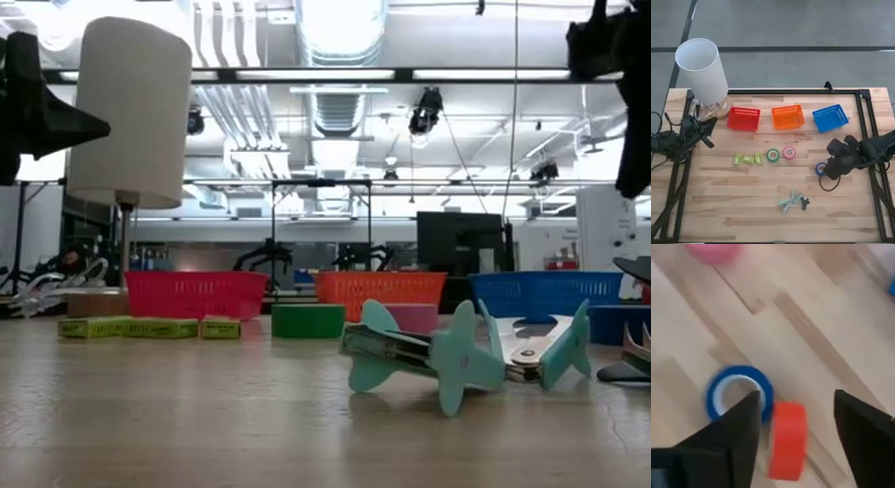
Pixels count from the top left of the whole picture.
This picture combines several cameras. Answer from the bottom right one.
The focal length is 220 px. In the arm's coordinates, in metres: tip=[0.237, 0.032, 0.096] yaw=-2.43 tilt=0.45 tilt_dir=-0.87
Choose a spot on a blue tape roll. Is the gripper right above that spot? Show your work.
Blue tape roll: at (737, 393)
Spot straight below the gripper: (792, 395)
Error right in the picture ≈ -0.053 m
Error up in the picture ≈ 0.002 m
Picture right, in the arm's axes = (cos(yaw), sin(yaw)) = (cos(-2.43), sin(-2.43)) = (-0.757, -0.653)
Picture up, in the arm's axes = (-sin(yaw), cos(yaw)) = (0.653, -0.757)
Move = error right × picture right + error up × picture up = -0.053 × (-0.757, -0.653) + 0.002 × (0.653, -0.757) = (0.041, 0.033) m
Goal = tip + move = (0.237, 0.032) + (0.041, 0.033) = (0.278, 0.065) m
Distance to move = √(0.041² + 0.033²) = 0.053 m
Lined up (within 0.02 m)? 0.053 ≥ 0.02, so no
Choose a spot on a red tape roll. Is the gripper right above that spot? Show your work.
Red tape roll: at (788, 439)
Spot straight below the gripper: (792, 395)
Error right in the picture ≈ -0.005 m
Error up in the picture ≈ -0.030 m
Picture right, in the arm's axes = (cos(yaw), sin(yaw)) = (cos(-2.43), sin(-2.43)) = (-0.757, -0.653)
Picture up, in the arm's axes = (-sin(yaw), cos(yaw)) = (0.653, -0.757)
Move = error right × picture right + error up × picture up = -0.005 × (-0.757, -0.653) + (-0.030) × (0.653, -0.757) = (-0.016, 0.026) m
Goal = tip + move = (0.237, 0.032) + (-0.016, 0.026) = (0.221, 0.058) m
Distance to move = √((-0.016)² + 0.026²) = 0.031 m
Lined up (within 0.02 m)? 0.031 ≥ 0.02, so no
